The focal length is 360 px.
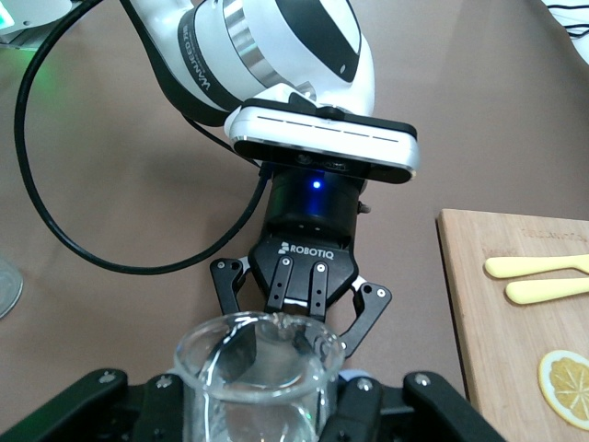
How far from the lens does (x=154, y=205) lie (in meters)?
0.41

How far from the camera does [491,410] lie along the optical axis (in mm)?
278

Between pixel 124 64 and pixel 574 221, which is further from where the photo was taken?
pixel 124 64

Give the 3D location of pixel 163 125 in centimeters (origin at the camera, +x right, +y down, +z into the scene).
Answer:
(-18.5, -13.4, 49.3)

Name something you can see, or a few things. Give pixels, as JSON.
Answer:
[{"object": "glass", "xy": [253, 378]}]

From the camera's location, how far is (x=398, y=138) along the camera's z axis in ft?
0.64

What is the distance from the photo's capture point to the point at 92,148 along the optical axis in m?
0.46

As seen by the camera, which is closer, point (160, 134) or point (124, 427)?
point (124, 427)

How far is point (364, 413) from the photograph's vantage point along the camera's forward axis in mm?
96

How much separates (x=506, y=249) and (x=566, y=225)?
0.09 m

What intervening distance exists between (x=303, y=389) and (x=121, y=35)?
72.9 cm

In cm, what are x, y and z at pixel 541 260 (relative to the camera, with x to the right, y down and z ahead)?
(24.5, 3.8, 35.3)

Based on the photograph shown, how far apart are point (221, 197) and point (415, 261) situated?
230 millimetres

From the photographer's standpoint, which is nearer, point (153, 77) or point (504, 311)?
point (504, 311)

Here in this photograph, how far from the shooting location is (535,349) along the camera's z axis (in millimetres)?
307

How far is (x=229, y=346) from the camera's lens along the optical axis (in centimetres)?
13.8

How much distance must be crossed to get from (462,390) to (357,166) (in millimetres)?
230

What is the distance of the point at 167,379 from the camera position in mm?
112
